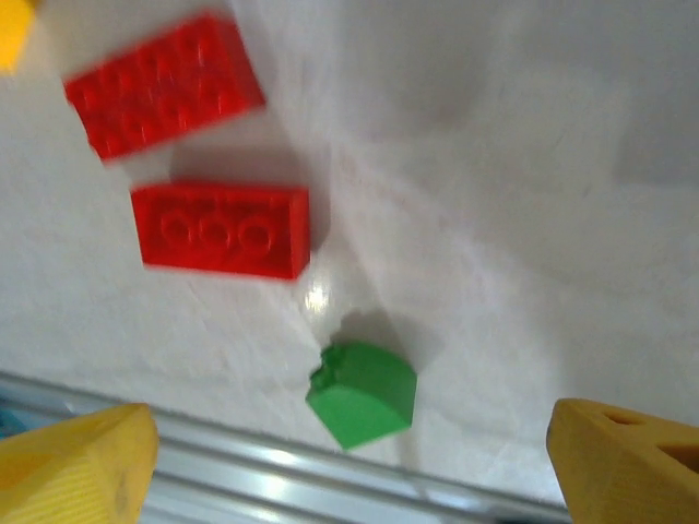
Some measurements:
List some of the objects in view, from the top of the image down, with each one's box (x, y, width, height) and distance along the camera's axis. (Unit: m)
- red toy brick: [64, 12, 201, 148], 0.139 m
- red toy brick: [131, 182, 179, 97], 0.157 m
- green toy block: [306, 342, 111, 109], 0.159 m

